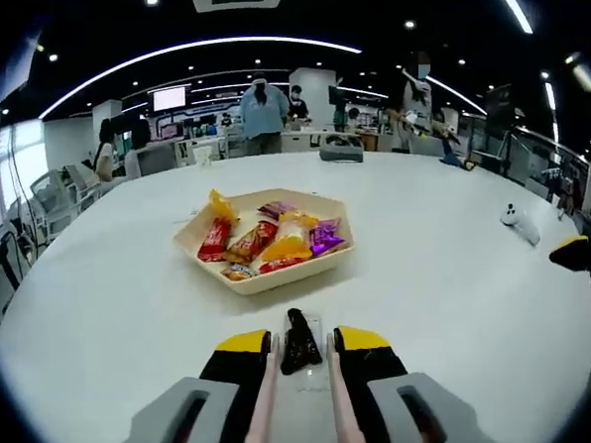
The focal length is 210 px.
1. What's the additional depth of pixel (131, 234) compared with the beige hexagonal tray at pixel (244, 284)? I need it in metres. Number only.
0.134
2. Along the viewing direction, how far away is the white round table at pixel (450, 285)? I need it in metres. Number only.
0.171
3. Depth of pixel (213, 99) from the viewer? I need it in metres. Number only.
4.493
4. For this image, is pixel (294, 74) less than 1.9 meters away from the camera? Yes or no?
No
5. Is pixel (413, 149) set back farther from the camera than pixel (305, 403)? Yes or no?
Yes
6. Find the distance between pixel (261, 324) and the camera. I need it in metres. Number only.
0.151
